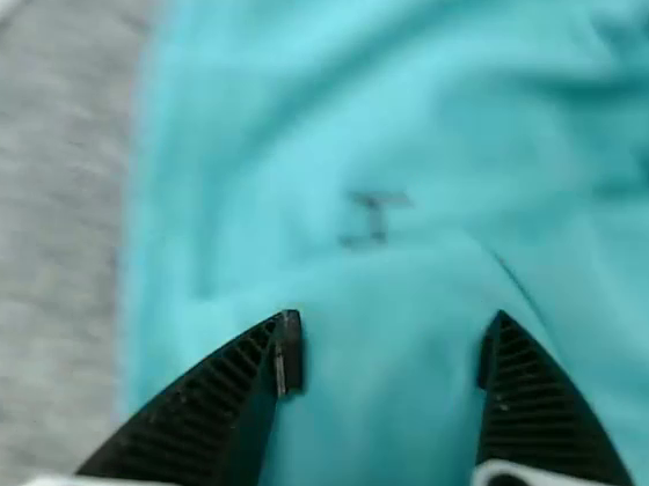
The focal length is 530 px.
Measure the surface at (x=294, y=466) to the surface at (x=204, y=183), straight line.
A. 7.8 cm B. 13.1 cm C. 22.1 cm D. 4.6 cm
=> A
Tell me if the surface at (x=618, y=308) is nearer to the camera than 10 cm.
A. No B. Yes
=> A
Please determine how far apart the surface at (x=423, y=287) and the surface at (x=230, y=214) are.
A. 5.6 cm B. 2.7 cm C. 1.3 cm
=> A
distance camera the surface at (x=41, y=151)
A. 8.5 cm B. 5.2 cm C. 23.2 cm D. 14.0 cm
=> D
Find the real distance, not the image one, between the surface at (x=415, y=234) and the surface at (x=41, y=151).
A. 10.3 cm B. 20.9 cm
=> A
